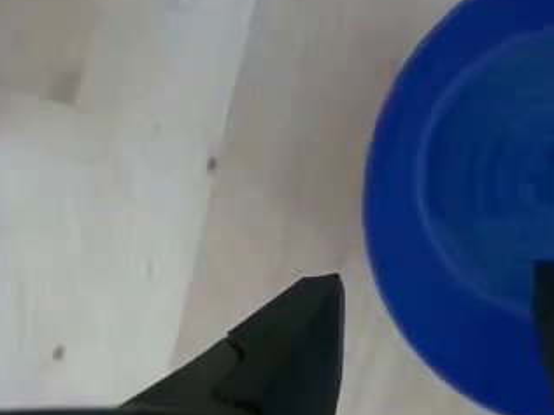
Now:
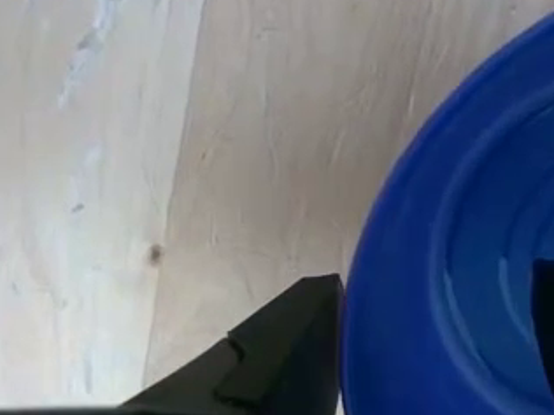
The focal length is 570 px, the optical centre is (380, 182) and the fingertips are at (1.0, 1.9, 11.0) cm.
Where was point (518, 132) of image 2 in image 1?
[473, 86]
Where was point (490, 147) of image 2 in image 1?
[453, 99]
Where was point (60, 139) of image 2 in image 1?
[148, 75]
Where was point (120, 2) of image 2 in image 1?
out of view
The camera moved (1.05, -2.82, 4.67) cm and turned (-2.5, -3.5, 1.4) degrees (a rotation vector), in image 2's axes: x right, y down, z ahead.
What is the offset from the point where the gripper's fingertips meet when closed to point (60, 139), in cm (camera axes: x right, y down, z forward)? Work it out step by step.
In image 1: (148, 75)
Lens distortion: small
Without the rotation = (148, 75) rotated by (2.5, 3.5, -1.4) degrees = (183, 57)
Disparity in x = 183 - 60 = 123 px
Pixels from centre = 183 - 380 = -197 px
Depth = (focal length * move right - pixels from centre * move ahead) / disparity = (570 * 1.05 - (-197) * 4.67) / 123 = (598.5 - (-919.99)) / 123 = 1518.49 / 123 = 12.3 cm
Right of the camera = (x - centre x) * depth / focal length = (60 - 380) * 12.3 / 570 = -6.9 cm
Down from the camera = (y - centre y) * depth / focal length = (139 - 182) * 12.3 / 570 = -0.9 cm
Offset = (right, down, depth) - fingertips = (-6.9, -0.9, 12.3) - (1.0, 1.9, 11.0) = (-7.9, -2.8, 1.3) cm
Between the fingers? no
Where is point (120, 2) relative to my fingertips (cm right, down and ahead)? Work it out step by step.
In image 1: out of view, so can't triangulate
Depth: about 11.6 cm
Right of the camera = (x - centre x) * depth / focal length = (120 - 380) * 11.6 / 570 = -5.3 cm
Down from the camera = (y - centre y) * depth / focal length = (2 - 182) * 11.6 / 570 = -3.7 cm
Offset = (right, down, depth) - fingertips = (-5.3, -3.7, 11.6) - (1.0, 1.9, 11.0) = (-6.3, -5.6, 0.6) cm
Between the fingers? no
